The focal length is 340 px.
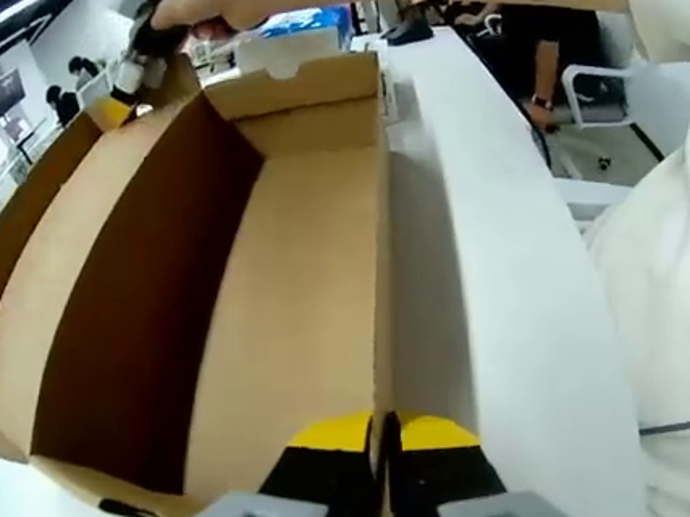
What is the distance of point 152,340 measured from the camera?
0.595 ft

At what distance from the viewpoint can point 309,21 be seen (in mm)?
265

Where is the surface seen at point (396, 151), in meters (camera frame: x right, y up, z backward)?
(0.046, 0.099, -0.300)

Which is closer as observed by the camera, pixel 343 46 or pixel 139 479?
pixel 139 479

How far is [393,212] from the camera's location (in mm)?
249

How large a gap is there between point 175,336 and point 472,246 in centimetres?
20.5

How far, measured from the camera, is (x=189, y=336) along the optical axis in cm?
20.5

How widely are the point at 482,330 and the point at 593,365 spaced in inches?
2.75

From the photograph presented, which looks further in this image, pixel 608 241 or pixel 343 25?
pixel 343 25

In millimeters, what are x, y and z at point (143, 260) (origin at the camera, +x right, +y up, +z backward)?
(-127, -1, -185)

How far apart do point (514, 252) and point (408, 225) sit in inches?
3.03

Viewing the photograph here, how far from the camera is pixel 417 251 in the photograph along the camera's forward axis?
221 millimetres

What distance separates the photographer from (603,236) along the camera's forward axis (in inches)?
8.43

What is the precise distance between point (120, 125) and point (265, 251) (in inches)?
7.71

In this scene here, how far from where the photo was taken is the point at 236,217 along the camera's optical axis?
0.261 m

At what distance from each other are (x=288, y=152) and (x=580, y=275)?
0.844ft

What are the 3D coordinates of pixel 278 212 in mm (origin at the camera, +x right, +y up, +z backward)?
(-51, 35, -256)

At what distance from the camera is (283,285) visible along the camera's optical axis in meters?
0.215

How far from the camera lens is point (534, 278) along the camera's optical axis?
0.612 ft

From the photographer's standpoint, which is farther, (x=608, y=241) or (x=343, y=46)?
(x=343, y=46)

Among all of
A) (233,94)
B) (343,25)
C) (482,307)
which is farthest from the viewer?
(343,25)

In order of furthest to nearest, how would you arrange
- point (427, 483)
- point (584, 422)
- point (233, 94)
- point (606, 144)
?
point (606, 144) → point (233, 94) → point (584, 422) → point (427, 483)

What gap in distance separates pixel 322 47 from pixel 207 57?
365.4 cm
